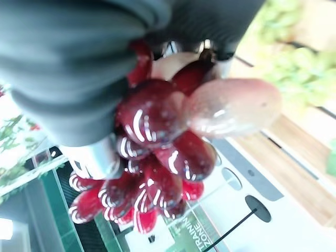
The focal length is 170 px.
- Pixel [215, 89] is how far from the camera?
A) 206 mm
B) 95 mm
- B
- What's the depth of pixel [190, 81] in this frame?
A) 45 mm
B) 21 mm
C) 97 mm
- C
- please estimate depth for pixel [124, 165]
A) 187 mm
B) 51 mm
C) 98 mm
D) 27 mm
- C
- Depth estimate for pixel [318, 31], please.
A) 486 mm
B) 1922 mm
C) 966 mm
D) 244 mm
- D
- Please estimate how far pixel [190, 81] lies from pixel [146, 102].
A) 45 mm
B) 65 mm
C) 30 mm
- A
